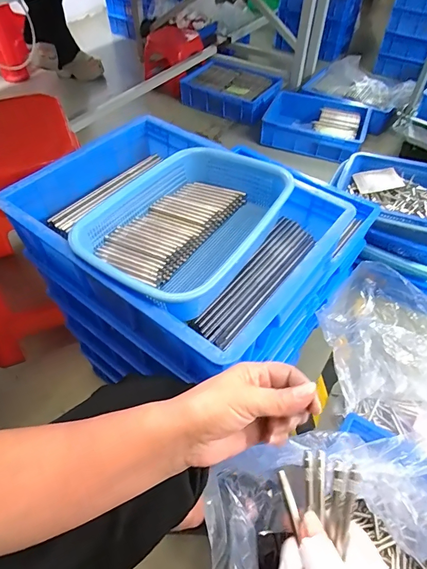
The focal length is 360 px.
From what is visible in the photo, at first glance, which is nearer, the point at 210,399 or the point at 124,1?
the point at 210,399

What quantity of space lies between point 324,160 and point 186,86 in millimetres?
745

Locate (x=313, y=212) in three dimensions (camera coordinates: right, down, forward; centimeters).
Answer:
(14.7, -10.6, 53.4)

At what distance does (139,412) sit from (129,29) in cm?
261.2

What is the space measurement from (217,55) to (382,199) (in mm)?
1378

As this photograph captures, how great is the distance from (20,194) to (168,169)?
8.45 inches

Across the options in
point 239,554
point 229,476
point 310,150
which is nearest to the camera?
point 239,554

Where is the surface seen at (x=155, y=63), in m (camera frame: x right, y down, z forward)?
(-0.296, -1.119, 1.837)

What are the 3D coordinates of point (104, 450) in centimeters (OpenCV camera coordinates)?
(-8.5, 12.9, 28.2)

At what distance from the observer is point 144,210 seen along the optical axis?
0.54 m

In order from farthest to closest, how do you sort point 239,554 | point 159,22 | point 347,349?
point 159,22 > point 347,349 > point 239,554

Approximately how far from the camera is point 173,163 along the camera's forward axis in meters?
0.57

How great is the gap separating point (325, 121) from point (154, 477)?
5.226ft

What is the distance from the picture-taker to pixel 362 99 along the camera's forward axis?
1587 millimetres

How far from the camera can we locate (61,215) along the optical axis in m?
0.56

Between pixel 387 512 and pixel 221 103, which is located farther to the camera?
pixel 221 103

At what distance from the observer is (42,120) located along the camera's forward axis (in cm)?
77.6

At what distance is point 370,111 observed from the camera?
59.39 inches

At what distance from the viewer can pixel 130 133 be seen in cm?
61.8

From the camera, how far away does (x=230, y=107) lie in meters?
1.65

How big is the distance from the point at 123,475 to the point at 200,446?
0.06 meters

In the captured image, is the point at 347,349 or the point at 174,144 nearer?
the point at 174,144

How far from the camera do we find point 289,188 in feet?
1.59
